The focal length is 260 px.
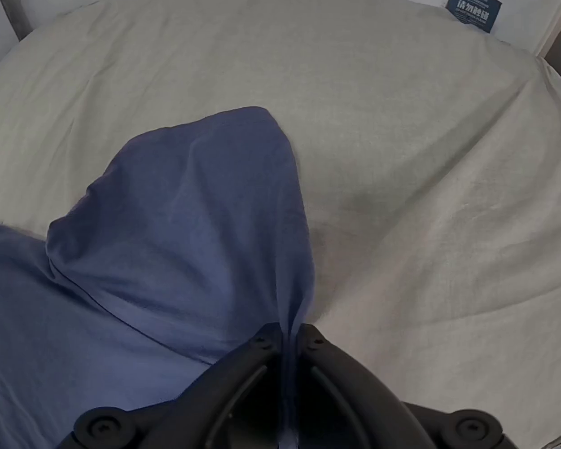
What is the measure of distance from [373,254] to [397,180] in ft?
0.226

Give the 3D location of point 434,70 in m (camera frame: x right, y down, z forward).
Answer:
(0.211, -0.212, 0.267)

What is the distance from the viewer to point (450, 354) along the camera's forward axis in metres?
0.139

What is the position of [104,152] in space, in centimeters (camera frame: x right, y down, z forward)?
(-17.0, -6.7, 20.2)

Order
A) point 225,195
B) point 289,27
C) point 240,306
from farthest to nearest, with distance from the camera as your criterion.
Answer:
1. point 289,27
2. point 225,195
3. point 240,306

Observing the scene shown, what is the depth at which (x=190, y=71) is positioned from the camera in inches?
9.87

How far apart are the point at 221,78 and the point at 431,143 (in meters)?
0.227

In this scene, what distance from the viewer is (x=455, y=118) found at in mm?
224

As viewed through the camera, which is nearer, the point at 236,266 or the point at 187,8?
the point at 236,266

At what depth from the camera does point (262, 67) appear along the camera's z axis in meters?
0.252

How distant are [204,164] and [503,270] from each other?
25.6 centimetres

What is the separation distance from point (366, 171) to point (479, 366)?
0.181m

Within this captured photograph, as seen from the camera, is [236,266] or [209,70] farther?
[209,70]

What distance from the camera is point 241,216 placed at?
0.544ft

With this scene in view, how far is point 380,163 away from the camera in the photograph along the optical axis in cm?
19.7

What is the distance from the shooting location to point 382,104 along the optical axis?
228mm

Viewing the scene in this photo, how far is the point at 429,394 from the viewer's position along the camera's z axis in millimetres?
130

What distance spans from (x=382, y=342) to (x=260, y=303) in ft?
0.272

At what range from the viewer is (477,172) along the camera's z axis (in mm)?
194

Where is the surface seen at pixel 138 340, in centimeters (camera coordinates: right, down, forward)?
(-9.2, 7.5, 13.8)

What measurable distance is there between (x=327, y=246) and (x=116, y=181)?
0.546 feet

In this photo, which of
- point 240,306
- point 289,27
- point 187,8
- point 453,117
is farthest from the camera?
point 187,8

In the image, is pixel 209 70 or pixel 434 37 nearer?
pixel 209 70
